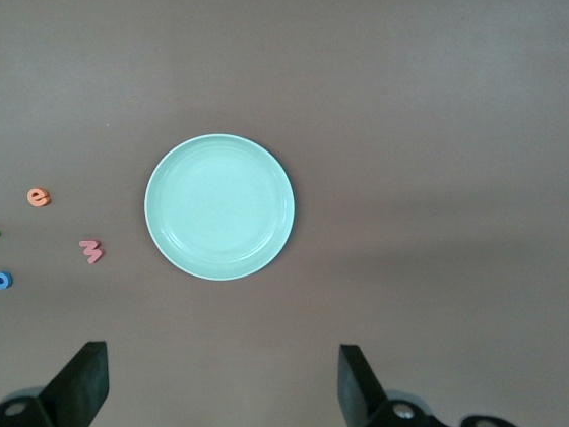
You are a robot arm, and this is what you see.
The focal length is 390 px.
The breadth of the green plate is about 201 mm.
